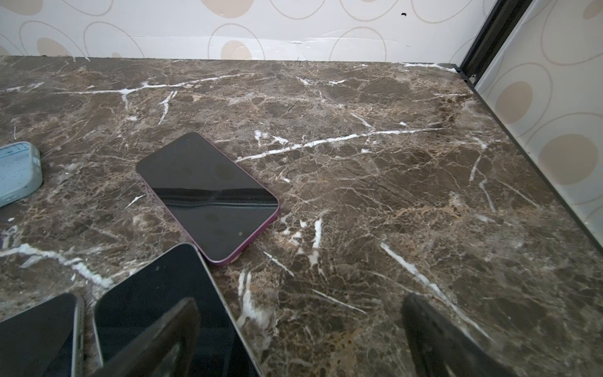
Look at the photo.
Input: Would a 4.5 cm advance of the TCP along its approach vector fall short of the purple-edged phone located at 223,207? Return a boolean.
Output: true
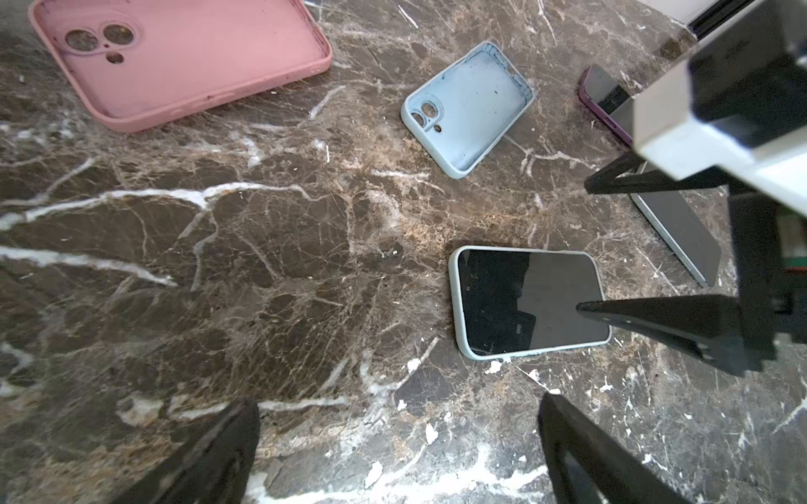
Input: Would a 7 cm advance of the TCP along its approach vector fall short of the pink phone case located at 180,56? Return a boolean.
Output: true
